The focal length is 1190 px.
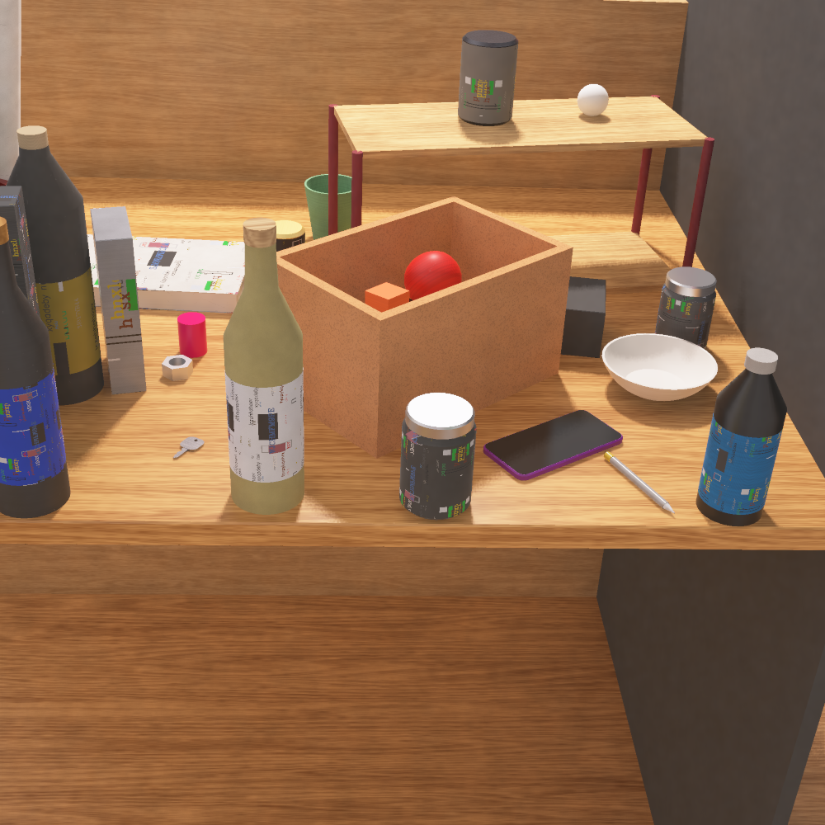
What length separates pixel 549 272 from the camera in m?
1.381

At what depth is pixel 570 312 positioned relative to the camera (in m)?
1.491

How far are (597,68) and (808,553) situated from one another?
3.037ft

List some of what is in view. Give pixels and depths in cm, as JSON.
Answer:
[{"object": "bowl", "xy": [658, 365], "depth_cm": 149.3}, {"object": "jar", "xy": [687, 304], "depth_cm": 149.0}]

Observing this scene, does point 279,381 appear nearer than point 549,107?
Yes

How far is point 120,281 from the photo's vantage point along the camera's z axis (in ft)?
4.354

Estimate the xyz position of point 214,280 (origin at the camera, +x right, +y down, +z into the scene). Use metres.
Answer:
(-0.267, -0.177, 1.601)

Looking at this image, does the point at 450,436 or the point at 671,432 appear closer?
the point at 450,436

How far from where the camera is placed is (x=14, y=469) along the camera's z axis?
3.804 feet

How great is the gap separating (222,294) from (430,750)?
985mm

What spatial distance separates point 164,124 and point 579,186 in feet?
2.291

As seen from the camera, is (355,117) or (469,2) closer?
(355,117)

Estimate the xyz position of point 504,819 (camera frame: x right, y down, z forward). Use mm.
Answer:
(155, 687, 2009)

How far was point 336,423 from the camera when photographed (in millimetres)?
1342

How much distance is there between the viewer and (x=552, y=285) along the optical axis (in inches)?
54.95

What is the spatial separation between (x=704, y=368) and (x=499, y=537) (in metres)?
0.402

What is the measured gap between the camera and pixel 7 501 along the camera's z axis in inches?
46.53

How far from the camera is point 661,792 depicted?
1968 millimetres
